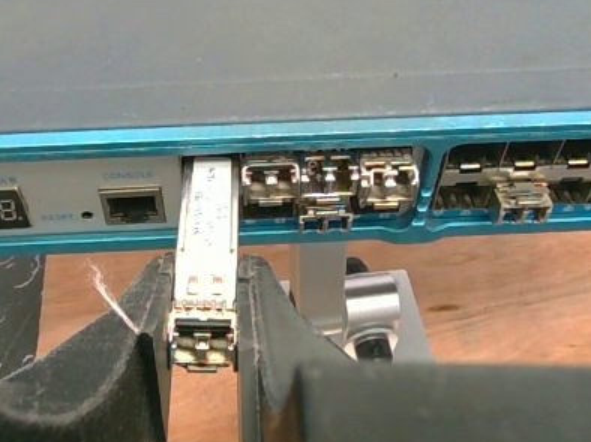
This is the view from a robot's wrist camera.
> From the camera's view, can you rule out the metal post seen at column 348, row 310 being to the right of the plug seen at column 209, row 255?
(A) yes (B) no
B
> If the metal post seen at column 348, row 310 were put where the plug seen at column 209, row 255 is and the plug seen at column 209, row 255 where the metal post seen at column 348, row 310 is, would the plug seen at column 209, row 255 be moving toward the camera?
(A) yes (B) no
B
> In a pixel editor, which arrow, left or right, would you hold to drag a marker placed on the metal post seen at column 348, row 310 over to the plug seen at column 209, row 255?
(A) right (B) left
B
> Nudging the board seen at column 521, row 307 so it sits further from the image's vertical centre line means moving it which way, left or right?
(A) right (B) left
A
